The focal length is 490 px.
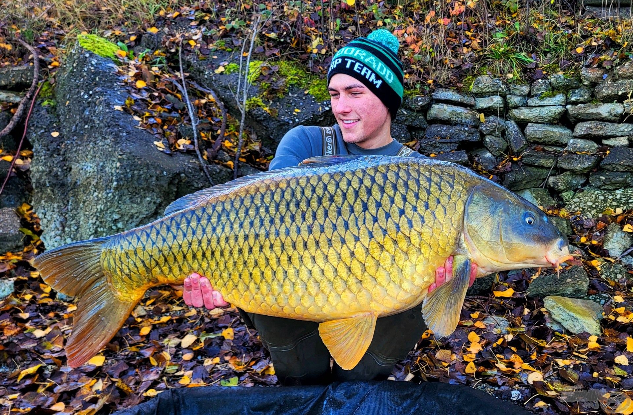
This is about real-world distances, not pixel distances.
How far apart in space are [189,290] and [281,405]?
0.51 meters

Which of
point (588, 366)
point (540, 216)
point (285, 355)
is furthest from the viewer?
point (588, 366)

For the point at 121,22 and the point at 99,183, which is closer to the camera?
the point at 99,183

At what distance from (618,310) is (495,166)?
1147 millimetres

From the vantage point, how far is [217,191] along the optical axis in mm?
1476

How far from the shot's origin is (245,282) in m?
1.37

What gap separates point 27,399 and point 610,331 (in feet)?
8.41

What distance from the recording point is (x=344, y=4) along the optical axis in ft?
13.0

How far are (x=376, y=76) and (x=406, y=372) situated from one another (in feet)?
4.09

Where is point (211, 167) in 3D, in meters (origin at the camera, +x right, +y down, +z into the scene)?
(-0.63, -0.24, 2.92)

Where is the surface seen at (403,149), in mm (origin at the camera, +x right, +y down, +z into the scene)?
(342, -227, 1907)

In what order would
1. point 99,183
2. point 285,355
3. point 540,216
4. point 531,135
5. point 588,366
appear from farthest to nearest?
point 531,135 → point 99,183 → point 588,366 → point 285,355 → point 540,216

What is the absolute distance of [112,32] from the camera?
3.75 m

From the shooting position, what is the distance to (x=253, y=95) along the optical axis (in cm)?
331

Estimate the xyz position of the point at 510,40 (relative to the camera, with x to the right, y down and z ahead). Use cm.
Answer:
(144, -124, 359)

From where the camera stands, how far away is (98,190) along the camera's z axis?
2717 mm

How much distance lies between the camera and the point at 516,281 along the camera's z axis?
2768 millimetres

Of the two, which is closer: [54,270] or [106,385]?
[54,270]

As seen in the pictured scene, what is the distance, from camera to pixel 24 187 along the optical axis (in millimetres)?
3131

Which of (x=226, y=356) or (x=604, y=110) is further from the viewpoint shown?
(x=604, y=110)

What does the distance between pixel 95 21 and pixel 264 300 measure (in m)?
3.52

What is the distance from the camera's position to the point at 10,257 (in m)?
2.81

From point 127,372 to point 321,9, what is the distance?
2.94 m
